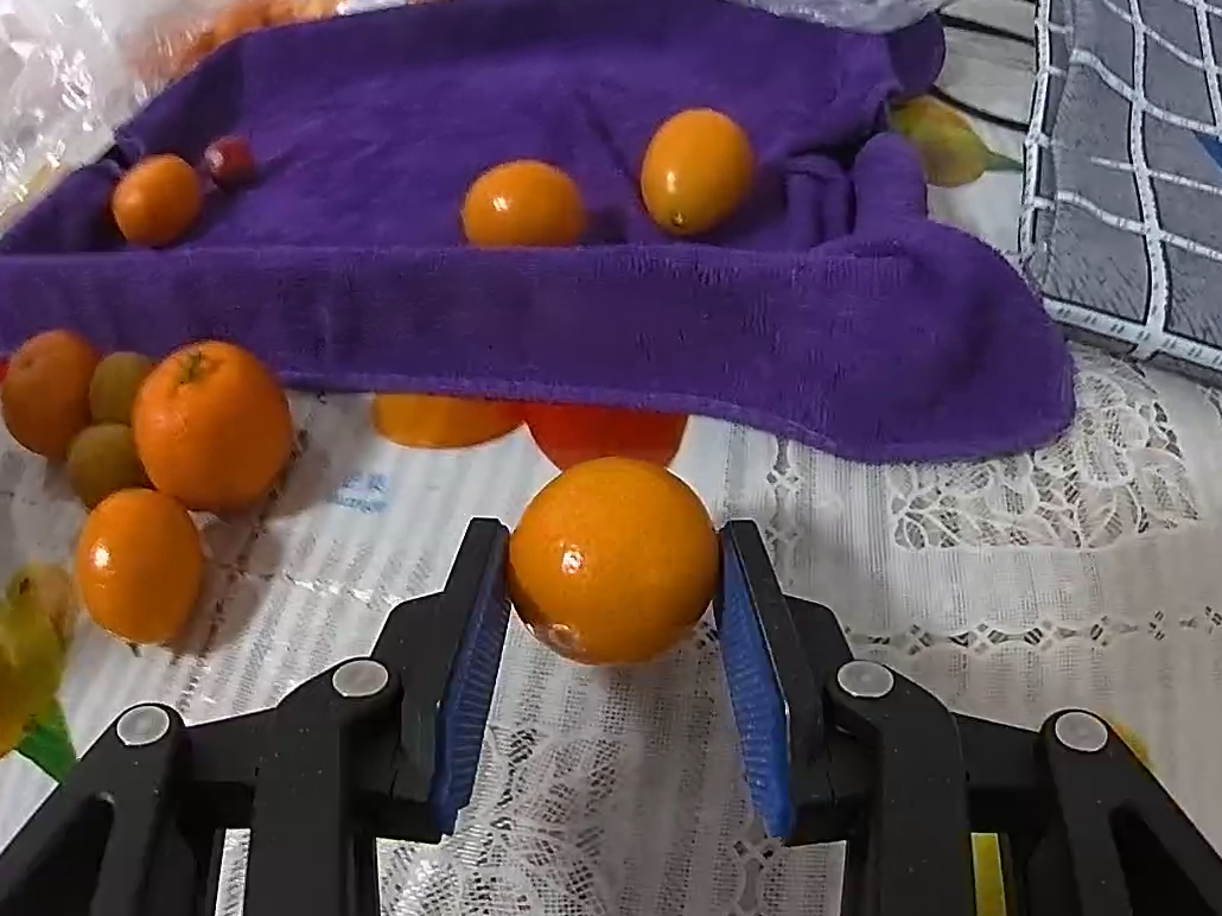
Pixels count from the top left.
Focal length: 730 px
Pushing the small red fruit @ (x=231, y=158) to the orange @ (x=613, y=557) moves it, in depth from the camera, closer
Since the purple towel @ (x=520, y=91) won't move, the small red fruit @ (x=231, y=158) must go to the right in the image to meet it.
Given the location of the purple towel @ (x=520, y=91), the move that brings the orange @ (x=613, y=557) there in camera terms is 0.040 m left, 0.143 m up and 0.195 m forward.
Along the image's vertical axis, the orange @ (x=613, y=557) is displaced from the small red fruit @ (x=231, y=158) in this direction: down.
